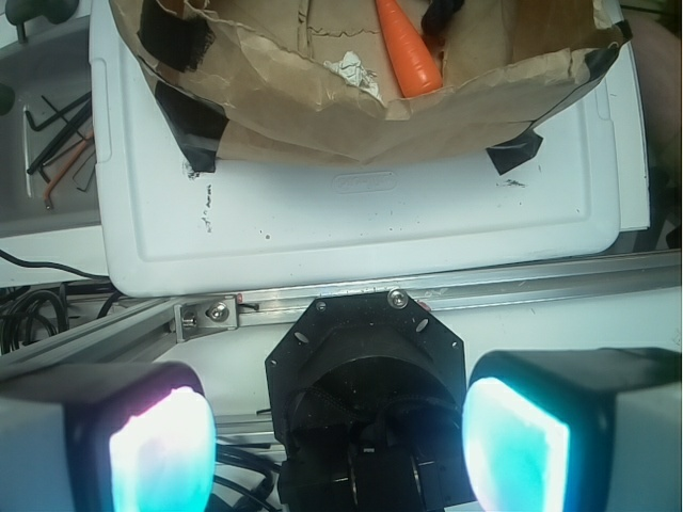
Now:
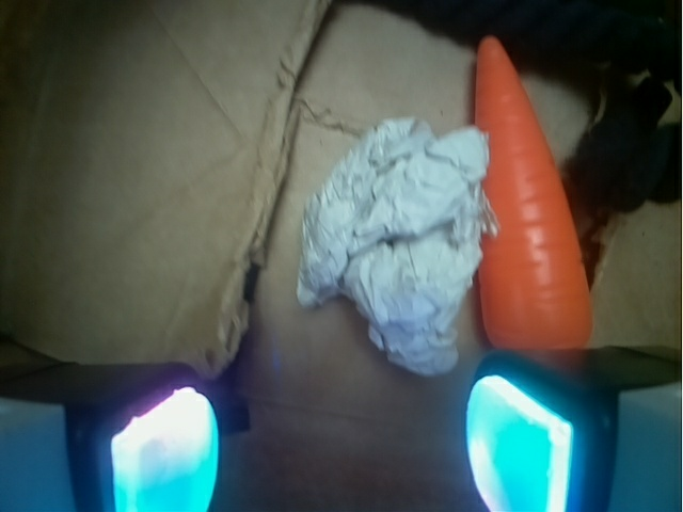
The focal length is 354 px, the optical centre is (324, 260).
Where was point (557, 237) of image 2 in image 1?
[418, 47]
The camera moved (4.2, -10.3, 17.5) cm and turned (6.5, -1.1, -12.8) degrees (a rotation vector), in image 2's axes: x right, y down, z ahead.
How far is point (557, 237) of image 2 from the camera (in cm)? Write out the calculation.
Same point in image 1: (418, 47)
Lens distortion: too large to triangulate
Depth ≈ 9.1 cm
